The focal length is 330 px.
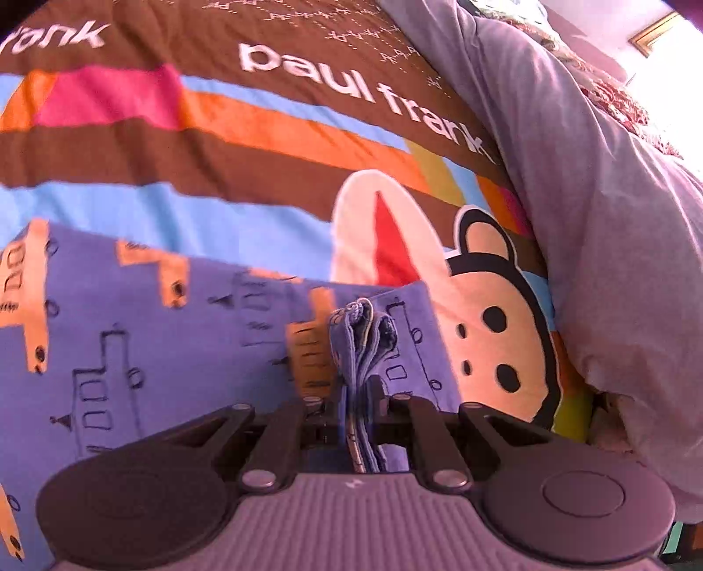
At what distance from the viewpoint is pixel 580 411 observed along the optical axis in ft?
1.26

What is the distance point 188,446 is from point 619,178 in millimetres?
473

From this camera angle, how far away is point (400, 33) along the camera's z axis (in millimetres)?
532

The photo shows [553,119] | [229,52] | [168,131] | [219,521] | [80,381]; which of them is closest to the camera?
[219,521]

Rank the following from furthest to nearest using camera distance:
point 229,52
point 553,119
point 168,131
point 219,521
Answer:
point 553,119 → point 229,52 → point 168,131 → point 219,521

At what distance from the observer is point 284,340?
20.2 centimetres

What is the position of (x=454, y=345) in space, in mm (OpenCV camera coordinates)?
(90, 38, 289)

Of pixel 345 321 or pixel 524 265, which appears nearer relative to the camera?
pixel 345 321

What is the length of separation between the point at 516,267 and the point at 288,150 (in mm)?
318

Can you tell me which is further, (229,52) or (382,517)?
(229,52)

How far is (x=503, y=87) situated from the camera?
1.373ft

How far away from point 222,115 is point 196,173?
0.08 meters

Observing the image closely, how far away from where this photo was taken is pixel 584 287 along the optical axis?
1.100 feet

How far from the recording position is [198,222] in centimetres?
19.5

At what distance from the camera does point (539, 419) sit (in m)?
0.33

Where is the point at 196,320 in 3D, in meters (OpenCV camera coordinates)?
(-0.091, 0.009, 0.171)

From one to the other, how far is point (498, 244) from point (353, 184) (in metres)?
0.22

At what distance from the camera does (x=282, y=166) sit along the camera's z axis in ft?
0.82

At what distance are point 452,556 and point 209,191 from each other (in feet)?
0.79

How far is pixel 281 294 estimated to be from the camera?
0.696 ft

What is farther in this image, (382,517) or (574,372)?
(574,372)

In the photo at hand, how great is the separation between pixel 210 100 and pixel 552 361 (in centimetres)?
49.7

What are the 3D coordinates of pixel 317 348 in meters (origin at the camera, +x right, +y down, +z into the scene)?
(-0.025, 0.029, 0.214)
